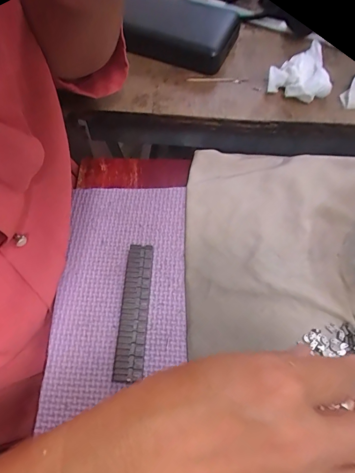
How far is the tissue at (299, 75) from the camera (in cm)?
30.3
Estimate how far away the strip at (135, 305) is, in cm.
25.0
